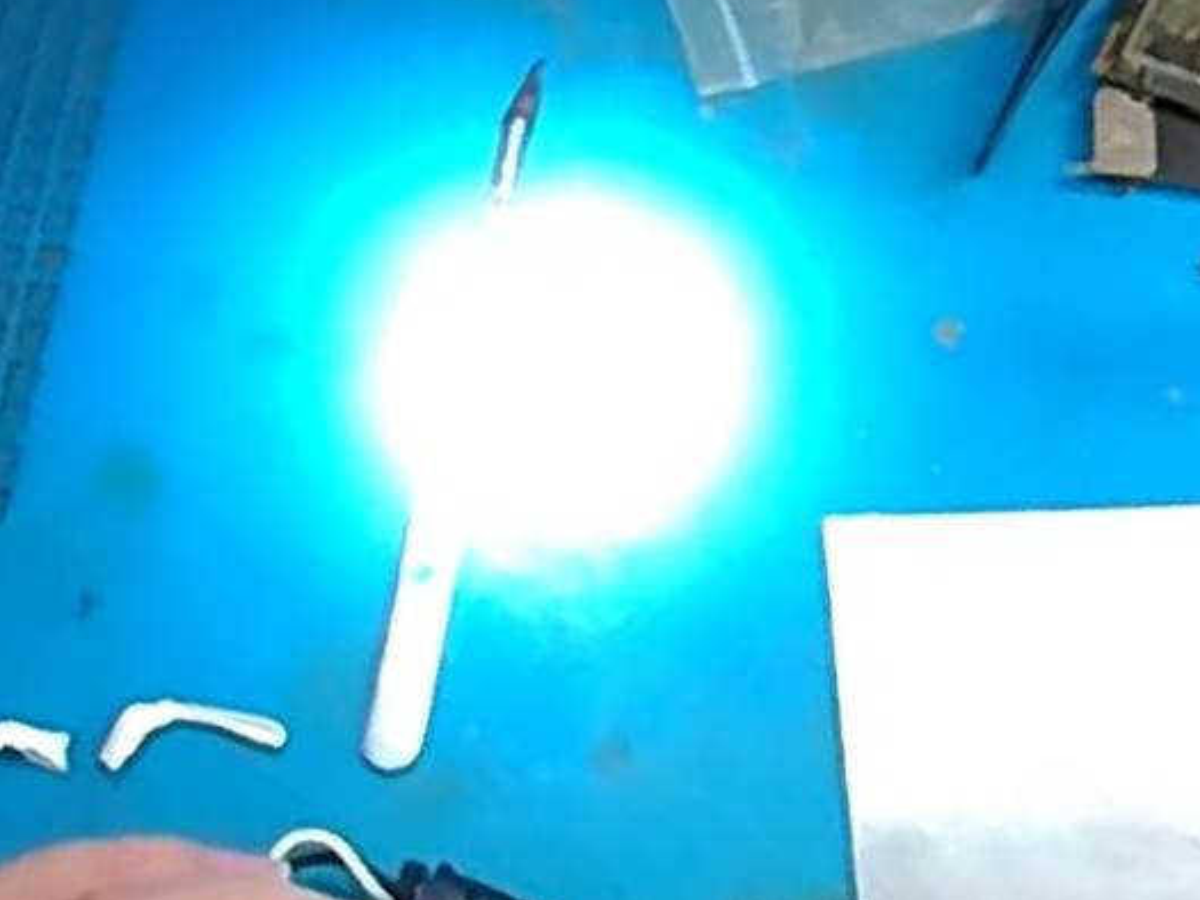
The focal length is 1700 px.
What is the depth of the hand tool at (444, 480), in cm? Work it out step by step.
Edges: (538, 59), (385, 771)
True span parallel to the image plane ≈ 12.4 cm
Span in pixels = √((538 − 385)² + (771 − 59)²) = 728 px
Depth = focal length × true span ÷ span in pixels = 1700 × 12.4 ÷ 728 = 29.0 cm
